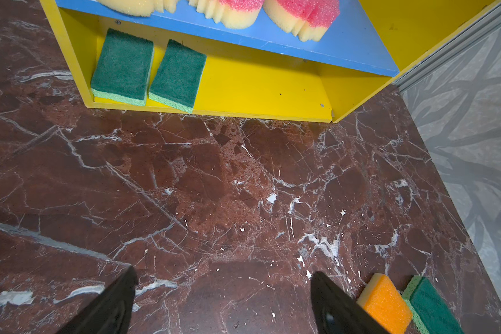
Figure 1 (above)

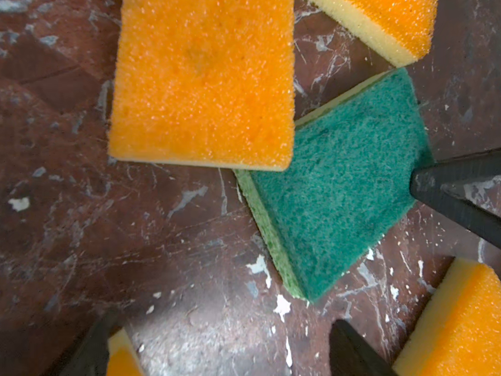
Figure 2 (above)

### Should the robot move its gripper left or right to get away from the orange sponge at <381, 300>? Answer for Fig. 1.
Left.

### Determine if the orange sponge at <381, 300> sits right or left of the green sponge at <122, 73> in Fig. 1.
Right.

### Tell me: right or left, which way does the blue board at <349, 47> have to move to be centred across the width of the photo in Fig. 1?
Left.

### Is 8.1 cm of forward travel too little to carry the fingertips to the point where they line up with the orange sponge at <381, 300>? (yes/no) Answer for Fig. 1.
Yes.

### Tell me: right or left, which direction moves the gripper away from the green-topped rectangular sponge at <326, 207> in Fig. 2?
Left.

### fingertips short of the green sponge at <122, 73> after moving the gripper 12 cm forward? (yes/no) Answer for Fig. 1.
Yes.

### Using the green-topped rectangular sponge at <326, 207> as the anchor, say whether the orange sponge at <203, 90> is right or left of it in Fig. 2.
Left.

